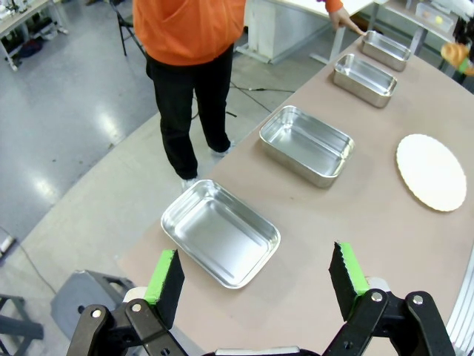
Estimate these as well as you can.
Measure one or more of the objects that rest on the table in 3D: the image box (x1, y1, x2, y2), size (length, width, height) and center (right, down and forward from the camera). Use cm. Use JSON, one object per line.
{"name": "rectangular metal tray", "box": [161, 180, 281, 289], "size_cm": [18.3, 12.6, 4.8], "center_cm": [-2.9, 9.7, 46.1]}
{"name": "rectangular metal tray", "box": [260, 106, 354, 188], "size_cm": [18.5, 13.8, 5.2], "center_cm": [14.3, -6.6, 55.6]}

